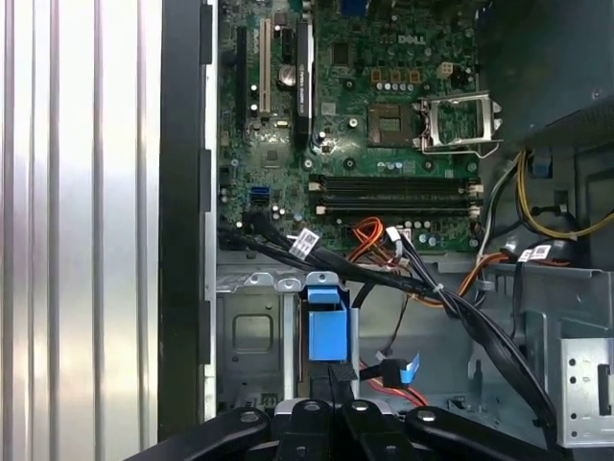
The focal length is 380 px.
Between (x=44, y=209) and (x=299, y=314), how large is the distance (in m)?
0.286

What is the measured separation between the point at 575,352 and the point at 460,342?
16.6 cm

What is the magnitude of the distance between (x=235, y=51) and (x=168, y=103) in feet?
0.624

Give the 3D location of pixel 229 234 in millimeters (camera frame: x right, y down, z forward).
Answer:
(-60, 0, 306)

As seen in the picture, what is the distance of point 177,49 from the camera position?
0.615ft

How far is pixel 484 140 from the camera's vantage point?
0.339m

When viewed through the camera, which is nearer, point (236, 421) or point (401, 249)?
point (236, 421)

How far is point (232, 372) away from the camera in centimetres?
35.2

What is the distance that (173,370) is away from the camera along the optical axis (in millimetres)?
183

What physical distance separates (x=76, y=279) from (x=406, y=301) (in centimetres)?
31.1

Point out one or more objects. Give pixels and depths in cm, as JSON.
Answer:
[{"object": "disk", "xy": [324, 331], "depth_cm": 20.6}, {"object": "blue connector", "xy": [398, 367], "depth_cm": 18.7}]

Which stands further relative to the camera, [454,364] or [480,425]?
[454,364]

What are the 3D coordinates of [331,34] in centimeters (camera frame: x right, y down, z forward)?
(2.5, -19.0, 35.8)

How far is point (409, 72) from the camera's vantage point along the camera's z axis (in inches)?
14.18

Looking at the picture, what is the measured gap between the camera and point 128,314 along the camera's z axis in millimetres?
356

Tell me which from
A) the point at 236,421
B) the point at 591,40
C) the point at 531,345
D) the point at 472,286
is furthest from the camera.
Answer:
the point at 472,286

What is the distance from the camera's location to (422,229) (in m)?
0.353

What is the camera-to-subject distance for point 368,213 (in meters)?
0.343
